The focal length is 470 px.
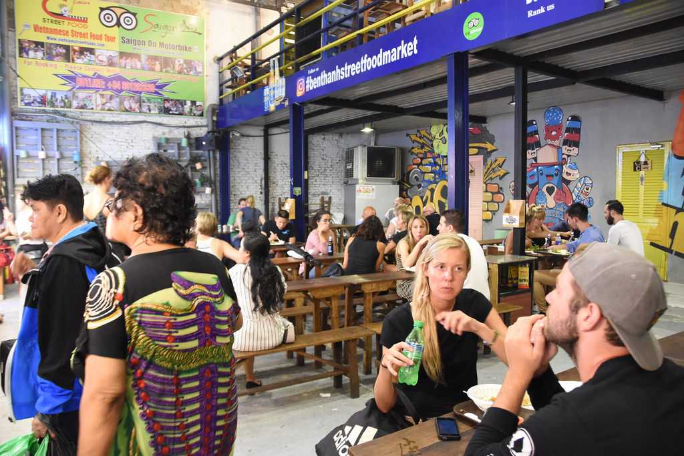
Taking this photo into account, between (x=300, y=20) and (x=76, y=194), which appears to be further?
(x=300, y=20)

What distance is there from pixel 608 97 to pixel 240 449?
9.36 meters

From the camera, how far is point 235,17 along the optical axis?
12297mm

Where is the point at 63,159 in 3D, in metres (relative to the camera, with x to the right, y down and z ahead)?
(-6.13, -1.52, 10.43)

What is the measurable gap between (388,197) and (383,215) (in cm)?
55

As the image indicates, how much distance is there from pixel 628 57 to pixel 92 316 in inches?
288

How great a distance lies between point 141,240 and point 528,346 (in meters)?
1.19

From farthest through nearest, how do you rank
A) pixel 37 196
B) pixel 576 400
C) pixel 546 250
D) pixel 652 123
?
pixel 652 123 → pixel 546 250 → pixel 37 196 → pixel 576 400

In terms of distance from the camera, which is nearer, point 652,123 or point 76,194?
point 76,194

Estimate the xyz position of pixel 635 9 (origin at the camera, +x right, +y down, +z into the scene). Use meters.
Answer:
(2.81, -2.09, 4.54)

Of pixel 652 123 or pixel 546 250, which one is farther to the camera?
pixel 652 123

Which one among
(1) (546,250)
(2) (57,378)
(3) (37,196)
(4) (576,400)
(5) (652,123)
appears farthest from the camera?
(5) (652,123)

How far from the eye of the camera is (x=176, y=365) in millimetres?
1397

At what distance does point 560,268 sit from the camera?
7.47 m

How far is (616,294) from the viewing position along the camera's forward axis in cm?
104

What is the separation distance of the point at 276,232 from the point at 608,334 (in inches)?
301

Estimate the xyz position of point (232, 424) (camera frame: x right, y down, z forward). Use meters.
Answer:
(-0.37, 0.65, 1.57)

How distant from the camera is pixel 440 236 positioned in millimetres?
2430

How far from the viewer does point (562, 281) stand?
1.20 meters

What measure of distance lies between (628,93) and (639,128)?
1287mm

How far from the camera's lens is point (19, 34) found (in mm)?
9883

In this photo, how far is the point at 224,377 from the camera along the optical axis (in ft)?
5.03

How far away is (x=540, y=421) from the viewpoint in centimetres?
106
